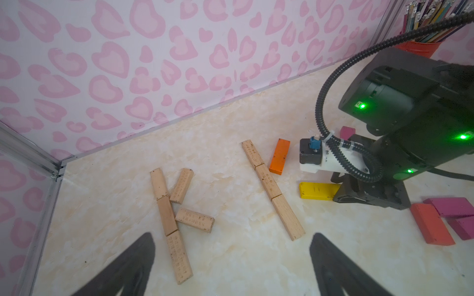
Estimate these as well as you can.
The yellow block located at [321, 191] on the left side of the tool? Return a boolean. False
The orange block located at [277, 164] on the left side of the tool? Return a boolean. False
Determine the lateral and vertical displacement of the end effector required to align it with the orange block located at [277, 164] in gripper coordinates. Right by 10.3 cm; down by 11.7 cm.
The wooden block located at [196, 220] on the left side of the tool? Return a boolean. True
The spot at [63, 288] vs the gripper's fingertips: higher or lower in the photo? Lower.
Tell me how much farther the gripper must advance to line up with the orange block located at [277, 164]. 25.8 cm.
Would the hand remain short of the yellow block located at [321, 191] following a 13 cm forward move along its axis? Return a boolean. True
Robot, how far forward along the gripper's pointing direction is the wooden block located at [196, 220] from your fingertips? 16.5 cm.
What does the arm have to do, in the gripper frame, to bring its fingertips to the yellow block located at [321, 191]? Right by 17.8 cm; down by 13.5 cm; forward by 19.3 cm.
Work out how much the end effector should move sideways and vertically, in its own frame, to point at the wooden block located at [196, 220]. Left by 6.9 cm; down by 17.7 cm.
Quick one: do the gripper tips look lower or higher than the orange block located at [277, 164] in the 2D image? Lower.
